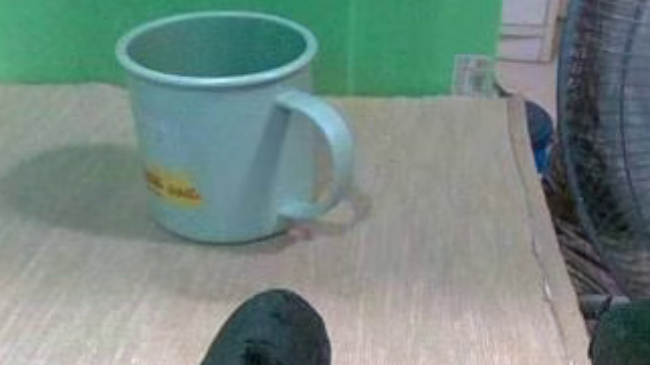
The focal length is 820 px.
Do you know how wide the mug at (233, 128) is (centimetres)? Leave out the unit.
8.1
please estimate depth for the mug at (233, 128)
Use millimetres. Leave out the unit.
319
